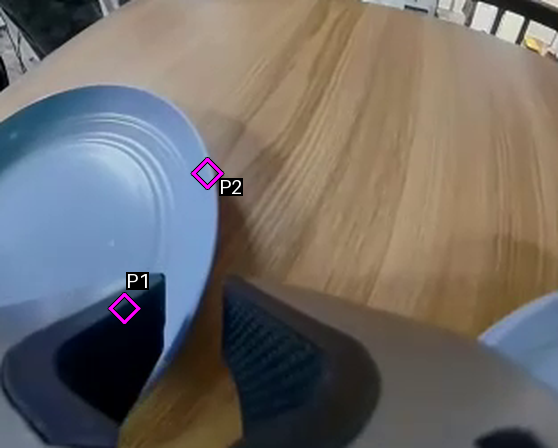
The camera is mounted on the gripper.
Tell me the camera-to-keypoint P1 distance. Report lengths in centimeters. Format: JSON {"value_cm": 6.0}
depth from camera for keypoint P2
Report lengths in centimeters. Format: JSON {"value_cm": 11.8}
